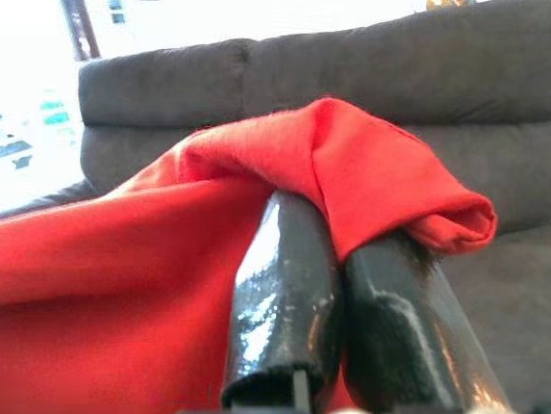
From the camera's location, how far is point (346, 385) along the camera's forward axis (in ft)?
0.211

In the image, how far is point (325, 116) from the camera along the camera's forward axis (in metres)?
0.077

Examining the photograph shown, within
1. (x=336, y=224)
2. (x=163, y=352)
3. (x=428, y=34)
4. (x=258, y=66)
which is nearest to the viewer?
(x=336, y=224)

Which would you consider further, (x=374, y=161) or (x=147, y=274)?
(x=147, y=274)

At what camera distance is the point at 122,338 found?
9.0cm

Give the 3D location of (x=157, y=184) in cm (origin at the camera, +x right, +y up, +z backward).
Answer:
(-3.2, 0.6, -10.5)

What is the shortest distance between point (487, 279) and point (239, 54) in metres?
0.700

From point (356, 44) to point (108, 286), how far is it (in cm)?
79.0

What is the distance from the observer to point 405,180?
6.6cm

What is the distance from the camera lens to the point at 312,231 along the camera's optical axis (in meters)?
0.060

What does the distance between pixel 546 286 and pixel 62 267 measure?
62.3cm

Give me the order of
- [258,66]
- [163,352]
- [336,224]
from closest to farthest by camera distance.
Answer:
1. [336,224]
2. [163,352]
3. [258,66]

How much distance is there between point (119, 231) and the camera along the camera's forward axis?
0.298 ft

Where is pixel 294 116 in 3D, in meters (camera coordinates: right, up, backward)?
(0.004, 0.018, -0.078)

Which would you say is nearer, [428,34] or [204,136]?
[204,136]

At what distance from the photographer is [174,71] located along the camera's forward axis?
97.5 cm

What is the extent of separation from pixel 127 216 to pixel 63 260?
0.057 feet

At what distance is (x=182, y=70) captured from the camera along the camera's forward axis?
3.165 ft

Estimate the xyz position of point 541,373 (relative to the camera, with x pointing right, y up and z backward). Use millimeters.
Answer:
(284, -177, -420)

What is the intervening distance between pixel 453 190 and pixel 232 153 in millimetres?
47

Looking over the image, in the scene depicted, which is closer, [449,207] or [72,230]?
[449,207]

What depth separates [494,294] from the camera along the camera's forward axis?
1.798 feet
